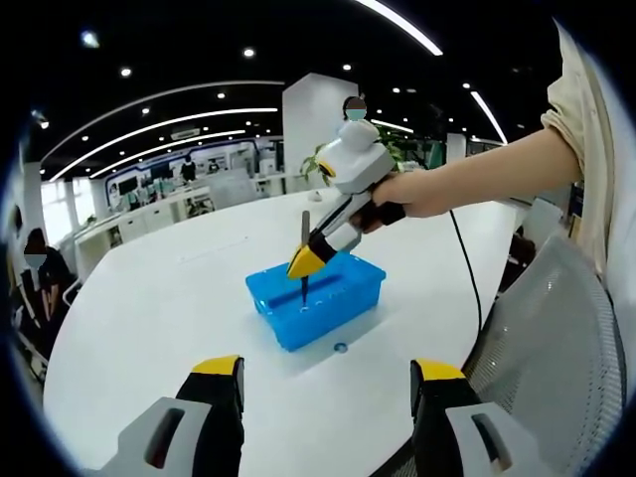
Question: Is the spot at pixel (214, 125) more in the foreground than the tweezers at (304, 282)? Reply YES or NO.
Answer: NO.

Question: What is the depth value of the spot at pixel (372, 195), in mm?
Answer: 217 mm.

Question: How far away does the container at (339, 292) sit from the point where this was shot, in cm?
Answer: 24.0 cm.

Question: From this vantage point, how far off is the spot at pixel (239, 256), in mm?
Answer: 471 mm.

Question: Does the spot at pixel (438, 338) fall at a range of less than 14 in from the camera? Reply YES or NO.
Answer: YES.

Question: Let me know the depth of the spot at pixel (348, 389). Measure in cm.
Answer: 18.6 cm.

